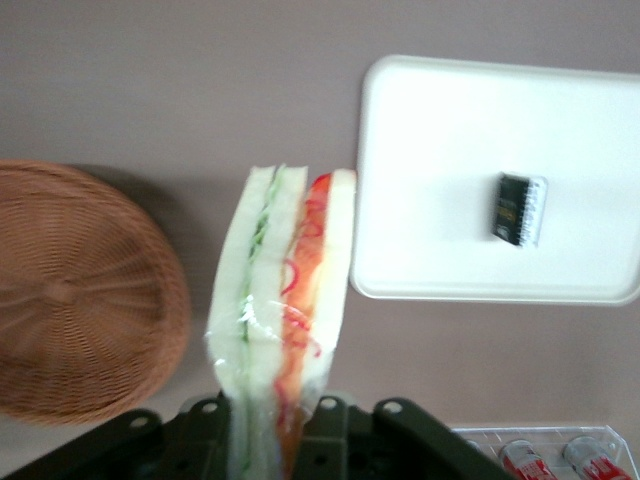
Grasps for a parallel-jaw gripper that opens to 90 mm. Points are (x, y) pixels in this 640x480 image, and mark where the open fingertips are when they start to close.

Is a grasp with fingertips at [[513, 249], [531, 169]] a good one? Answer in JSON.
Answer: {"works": true}

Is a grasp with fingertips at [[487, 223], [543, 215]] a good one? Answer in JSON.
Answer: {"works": true}

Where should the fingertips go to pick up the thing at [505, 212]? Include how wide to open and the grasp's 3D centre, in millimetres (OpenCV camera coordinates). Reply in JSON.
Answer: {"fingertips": [[513, 247], [521, 169]], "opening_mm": 87, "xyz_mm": [213, -39, 423]}

